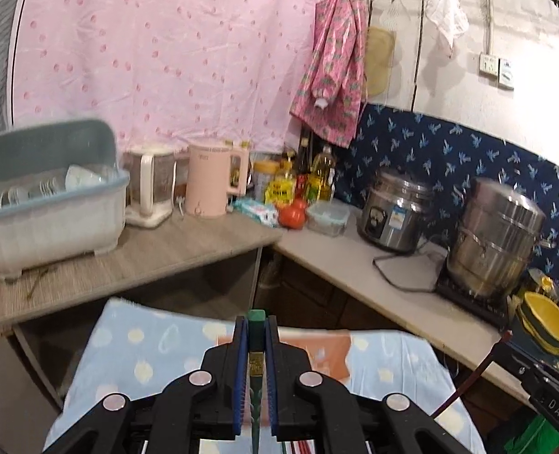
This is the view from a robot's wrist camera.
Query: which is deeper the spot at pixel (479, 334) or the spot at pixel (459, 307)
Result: The spot at pixel (459, 307).
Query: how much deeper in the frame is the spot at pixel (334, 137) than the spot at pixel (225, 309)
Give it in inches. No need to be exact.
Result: 9 in.
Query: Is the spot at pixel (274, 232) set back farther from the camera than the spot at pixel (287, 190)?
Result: No.
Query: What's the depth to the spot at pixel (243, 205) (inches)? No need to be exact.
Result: 39 in.
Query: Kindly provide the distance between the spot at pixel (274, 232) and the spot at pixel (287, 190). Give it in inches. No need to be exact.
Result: 10 in.
